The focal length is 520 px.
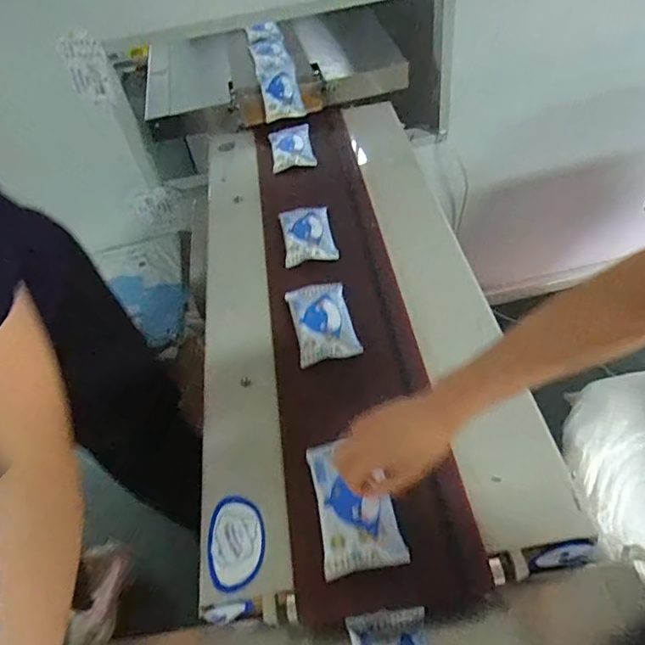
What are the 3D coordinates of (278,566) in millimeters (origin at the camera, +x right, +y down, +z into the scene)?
(-46, 256, 541)

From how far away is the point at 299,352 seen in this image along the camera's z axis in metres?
0.721

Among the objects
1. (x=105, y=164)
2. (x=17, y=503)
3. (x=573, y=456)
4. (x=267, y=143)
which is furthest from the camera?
(x=105, y=164)

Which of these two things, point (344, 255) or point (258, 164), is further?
point (258, 164)

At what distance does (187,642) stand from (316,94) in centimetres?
106.5

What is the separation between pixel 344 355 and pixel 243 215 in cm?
43.2

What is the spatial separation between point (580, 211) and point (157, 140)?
1250 millimetres

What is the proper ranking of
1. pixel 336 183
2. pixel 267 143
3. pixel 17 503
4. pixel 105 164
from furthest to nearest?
pixel 105 164
pixel 267 143
pixel 336 183
pixel 17 503

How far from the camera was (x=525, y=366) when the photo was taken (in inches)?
17.29

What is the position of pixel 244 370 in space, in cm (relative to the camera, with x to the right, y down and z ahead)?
(-10.7, 6.6, 71.0)

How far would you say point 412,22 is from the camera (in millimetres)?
1184

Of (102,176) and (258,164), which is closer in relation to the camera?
(258,164)

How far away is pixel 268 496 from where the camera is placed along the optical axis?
0.598 meters

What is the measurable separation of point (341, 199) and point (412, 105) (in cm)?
70.0

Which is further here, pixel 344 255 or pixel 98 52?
pixel 98 52

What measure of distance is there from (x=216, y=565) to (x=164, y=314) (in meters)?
0.694

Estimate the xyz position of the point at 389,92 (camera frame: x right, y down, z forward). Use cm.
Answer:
(16.2, -55.2, 123.9)

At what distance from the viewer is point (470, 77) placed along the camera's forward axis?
1.328 m

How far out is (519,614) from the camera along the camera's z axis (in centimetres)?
88.2

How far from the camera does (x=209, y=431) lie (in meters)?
0.666

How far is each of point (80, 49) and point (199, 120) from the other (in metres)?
0.278

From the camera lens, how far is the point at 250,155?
3.570ft

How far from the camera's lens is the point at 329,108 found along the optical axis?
1.167 metres
